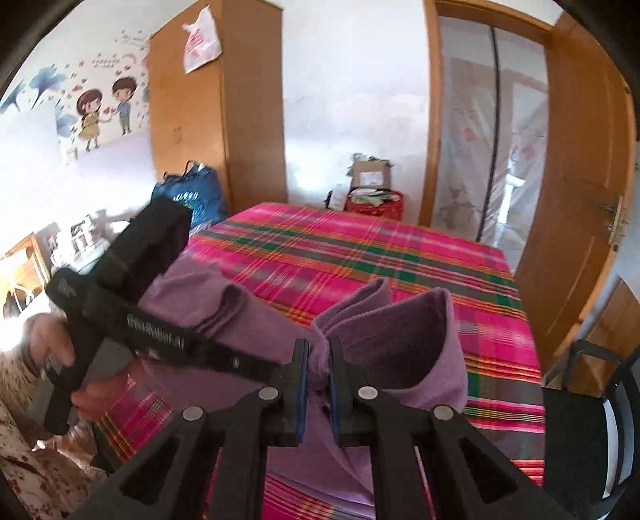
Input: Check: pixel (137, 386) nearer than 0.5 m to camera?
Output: Yes
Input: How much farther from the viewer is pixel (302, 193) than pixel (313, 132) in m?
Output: Roughly 0.28 m farther from the camera.
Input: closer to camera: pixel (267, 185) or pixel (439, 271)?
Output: Pretty sure it's pixel (439, 271).
